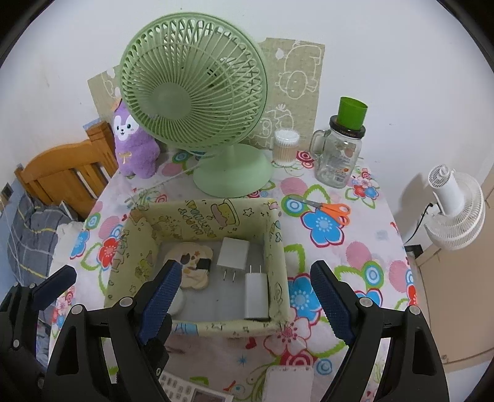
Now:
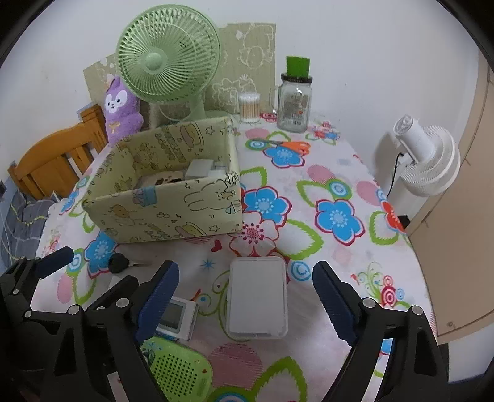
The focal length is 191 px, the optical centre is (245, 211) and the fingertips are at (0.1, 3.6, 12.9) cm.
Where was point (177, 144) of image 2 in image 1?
[206, 221]
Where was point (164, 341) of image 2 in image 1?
out of view
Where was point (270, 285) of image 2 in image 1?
[300, 391]
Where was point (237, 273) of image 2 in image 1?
[273, 380]
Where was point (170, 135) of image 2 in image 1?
[197, 212]
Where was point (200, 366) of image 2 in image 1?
out of view
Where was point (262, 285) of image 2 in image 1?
[293, 390]
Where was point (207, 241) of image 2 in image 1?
[242, 338]
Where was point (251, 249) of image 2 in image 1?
[283, 347]
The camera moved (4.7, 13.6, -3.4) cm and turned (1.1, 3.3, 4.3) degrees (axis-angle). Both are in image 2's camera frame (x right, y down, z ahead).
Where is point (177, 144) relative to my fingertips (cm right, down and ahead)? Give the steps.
In image 1: (206, 221)
Lens distortion: too large to triangulate
Depth by eye ~ 29.2 cm
Right of the camera ~ -11.5 cm
Down from the camera ~ -11.3 cm
From the fingertips = (right, down, depth) - fingertips = (-11.5, -11.3, 29.2) - (0.1, 3.6, 12.9) = (-11.6, -14.9, 16.3) cm
Would closing now pinch that exact spot? no
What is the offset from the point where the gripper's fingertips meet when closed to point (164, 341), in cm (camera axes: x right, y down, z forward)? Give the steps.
In image 1: out of view, so can't triangulate
Depth by eye ~ 15.7 cm
Right of the camera ~ -8.8 cm
Down from the camera ~ 14.1 cm
From the fingertips = (right, down, depth) - fingertips = (-8.8, 14.1, 15.7) - (0.1, 3.6, 12.9) = (-8.9, 10.5, 2.8) cm
Would closing now pinch that exact spot? no
